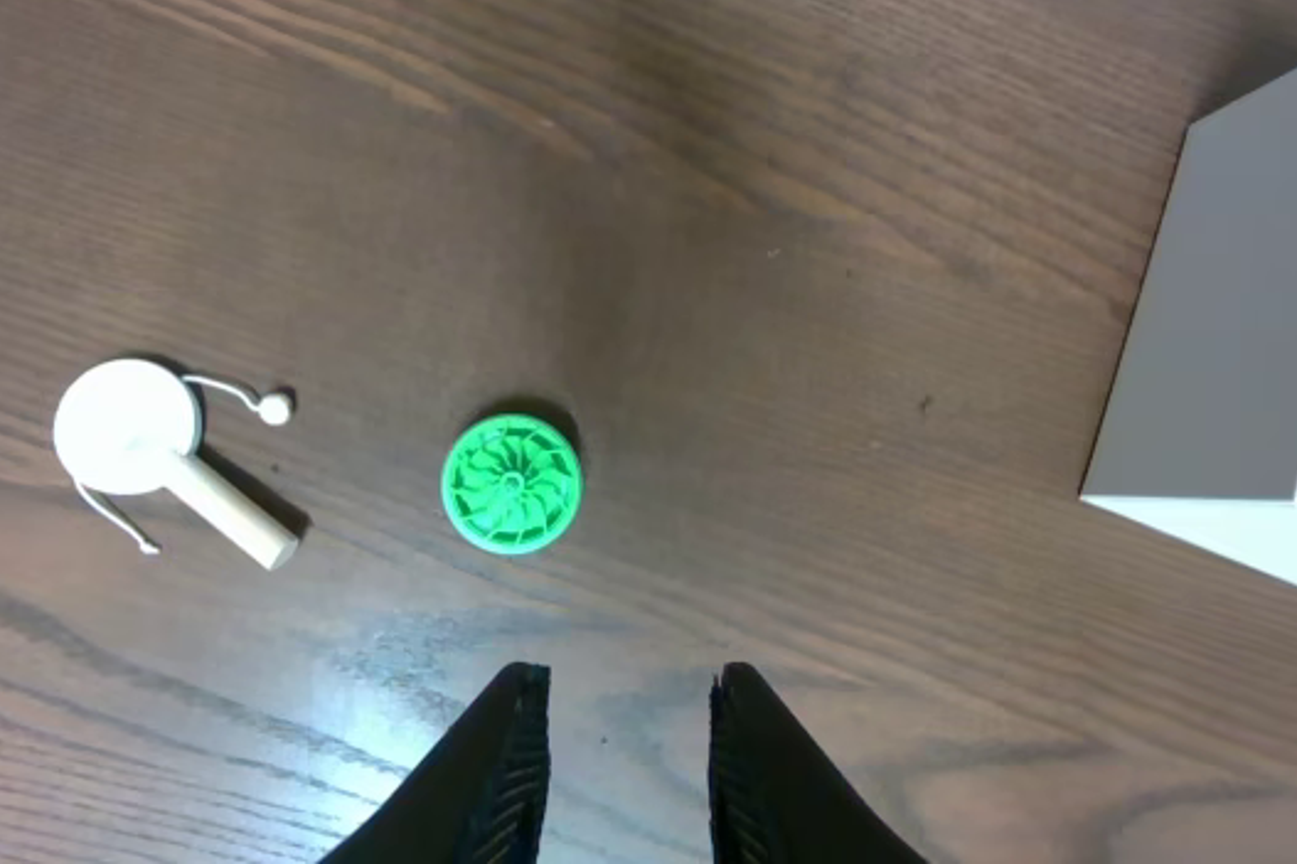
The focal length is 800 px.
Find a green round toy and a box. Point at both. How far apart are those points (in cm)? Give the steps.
Green round toy: pixel (508, 473), depth ~ 29.7 cm
Box: pixel (1246, 436), depth ~ 27.1 cm
Gap across the image ~ 25.6 cm
Depth gap = 29.7 - 27.1 = 2.6 cm
Total distance = sqrt(gap across the image**2 + depth gap**2) = sqrt(25.6**2 + 2.6**2) = 25.7 cm
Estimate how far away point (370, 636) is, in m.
0.31
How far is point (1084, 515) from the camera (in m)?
0.35
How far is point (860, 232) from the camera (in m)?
0.35
